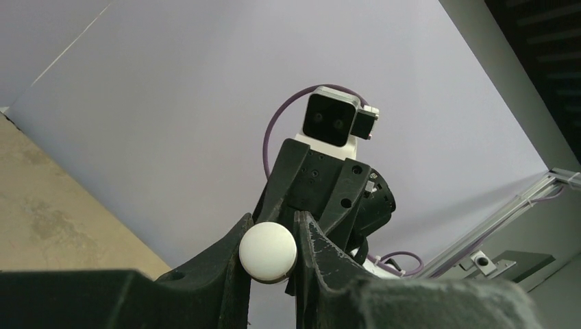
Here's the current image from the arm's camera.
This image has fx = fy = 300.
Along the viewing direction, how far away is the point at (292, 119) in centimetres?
73.0
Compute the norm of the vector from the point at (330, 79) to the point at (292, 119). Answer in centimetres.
13.2
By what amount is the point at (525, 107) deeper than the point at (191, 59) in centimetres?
154.8
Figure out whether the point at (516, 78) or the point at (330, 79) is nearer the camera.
point at (330, 79)
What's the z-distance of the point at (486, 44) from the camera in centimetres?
212.9
